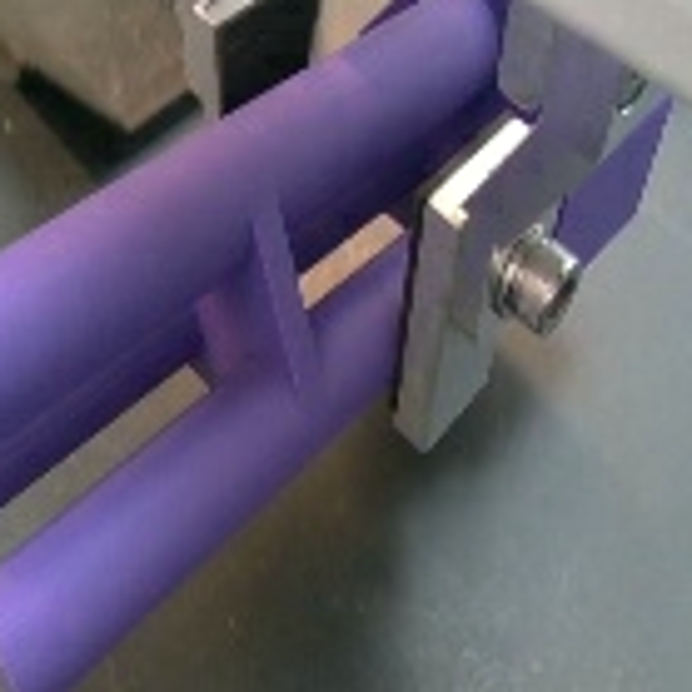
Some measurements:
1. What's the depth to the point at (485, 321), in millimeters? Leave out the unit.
130
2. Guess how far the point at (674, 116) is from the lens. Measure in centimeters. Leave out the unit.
25
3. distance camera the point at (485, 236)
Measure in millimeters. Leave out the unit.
120
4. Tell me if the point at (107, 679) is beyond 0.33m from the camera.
No.
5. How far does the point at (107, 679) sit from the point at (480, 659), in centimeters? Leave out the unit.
8
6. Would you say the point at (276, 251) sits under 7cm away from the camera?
No.
